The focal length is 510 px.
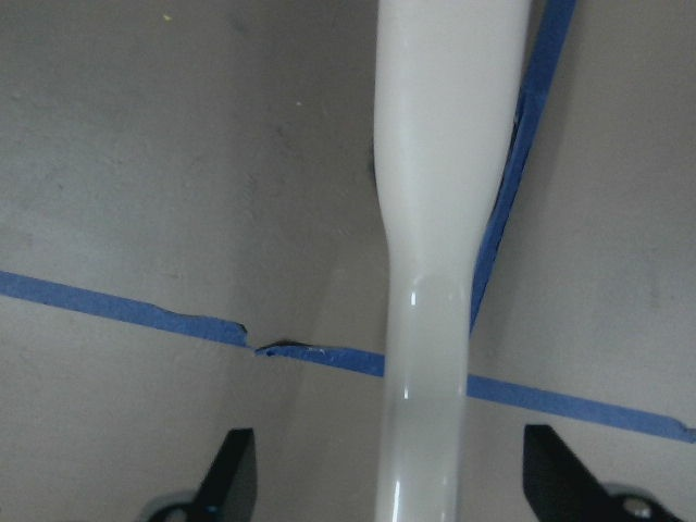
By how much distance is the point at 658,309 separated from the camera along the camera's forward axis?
0.670 feet

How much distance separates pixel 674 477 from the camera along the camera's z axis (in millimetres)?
225

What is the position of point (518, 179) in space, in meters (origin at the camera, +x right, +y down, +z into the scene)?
(0.064, -0.031, 0.190)

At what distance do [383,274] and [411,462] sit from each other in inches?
3.18

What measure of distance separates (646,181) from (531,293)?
0.197 ft

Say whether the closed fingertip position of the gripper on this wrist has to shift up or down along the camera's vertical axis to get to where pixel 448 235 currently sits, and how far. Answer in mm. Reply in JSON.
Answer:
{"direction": "up", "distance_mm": 65}

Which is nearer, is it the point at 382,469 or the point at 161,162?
the point at 382,469

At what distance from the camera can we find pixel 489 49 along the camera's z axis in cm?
12.8

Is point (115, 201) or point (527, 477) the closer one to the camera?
point (527, 477)

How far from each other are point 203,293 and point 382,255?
73mm

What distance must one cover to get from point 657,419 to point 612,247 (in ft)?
0.268

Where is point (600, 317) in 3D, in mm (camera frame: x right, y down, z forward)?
(102, 22, 205)

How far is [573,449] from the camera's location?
0.221 m

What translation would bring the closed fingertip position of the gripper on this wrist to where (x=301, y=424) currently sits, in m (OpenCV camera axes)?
(-0.033, 0.012, 0.056)

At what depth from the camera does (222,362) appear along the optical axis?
8.24 inches

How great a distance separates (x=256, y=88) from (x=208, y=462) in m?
0.158

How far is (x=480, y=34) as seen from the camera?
12.7cm

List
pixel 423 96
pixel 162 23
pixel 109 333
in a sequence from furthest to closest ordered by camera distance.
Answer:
1. pixel 109 333
2. pixel 162 23
3. pixel 423 96

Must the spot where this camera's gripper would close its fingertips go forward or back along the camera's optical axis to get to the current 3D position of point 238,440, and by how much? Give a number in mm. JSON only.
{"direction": "back", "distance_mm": 21}

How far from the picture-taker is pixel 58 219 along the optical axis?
0.636 ft

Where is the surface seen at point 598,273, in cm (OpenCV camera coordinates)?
(9.9, 0.4, 20.0)

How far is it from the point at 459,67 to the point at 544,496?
11.4cm

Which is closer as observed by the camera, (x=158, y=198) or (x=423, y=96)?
(x=423, y=96)

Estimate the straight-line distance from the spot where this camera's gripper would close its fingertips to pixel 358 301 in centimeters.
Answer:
6.1

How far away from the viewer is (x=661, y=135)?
18.7 centimetres

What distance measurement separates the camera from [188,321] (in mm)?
205

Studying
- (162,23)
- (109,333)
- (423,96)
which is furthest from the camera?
(109,333)
